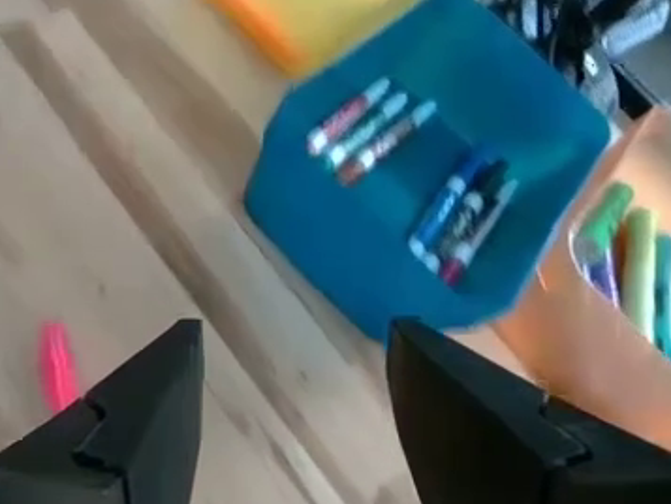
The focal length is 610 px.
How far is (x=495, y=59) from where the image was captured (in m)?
0.37

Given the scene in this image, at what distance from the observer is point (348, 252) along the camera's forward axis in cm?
26.5

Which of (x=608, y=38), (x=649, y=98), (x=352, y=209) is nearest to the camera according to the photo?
(x=352, y=209)

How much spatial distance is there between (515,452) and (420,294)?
187 millimetres

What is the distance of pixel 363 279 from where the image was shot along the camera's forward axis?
27.0 centimetres

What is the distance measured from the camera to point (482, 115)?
1.292 feet

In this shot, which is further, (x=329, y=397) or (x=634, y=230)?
(x=634, y=230)

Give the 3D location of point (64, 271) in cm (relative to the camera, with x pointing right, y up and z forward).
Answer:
(-11.2, -0.8, 23.8)

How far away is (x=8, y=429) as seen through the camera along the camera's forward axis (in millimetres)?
202

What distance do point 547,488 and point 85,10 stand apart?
324 millimetres

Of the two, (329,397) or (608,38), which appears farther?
(608,38)

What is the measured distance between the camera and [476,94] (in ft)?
1.27

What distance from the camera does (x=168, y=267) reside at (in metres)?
0.26

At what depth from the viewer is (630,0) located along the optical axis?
0.43 m

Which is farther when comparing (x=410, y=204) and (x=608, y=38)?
(x=608, y=38)

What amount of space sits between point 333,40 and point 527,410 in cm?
29.3

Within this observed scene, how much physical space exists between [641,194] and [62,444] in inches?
17.48

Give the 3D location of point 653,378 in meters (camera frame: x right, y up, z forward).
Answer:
(0.146, -0.059, 0.309)

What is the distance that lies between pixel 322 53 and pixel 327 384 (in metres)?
0.18

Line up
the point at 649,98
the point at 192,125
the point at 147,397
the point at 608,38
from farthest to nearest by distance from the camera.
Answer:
the point at 649,98, the point at 608,38, the point at 192,125, the point at 147,397

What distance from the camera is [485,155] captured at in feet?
1.30

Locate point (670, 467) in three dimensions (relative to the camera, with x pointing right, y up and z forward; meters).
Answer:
(0.031, -0.020, 0.062)

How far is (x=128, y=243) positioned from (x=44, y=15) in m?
0.14
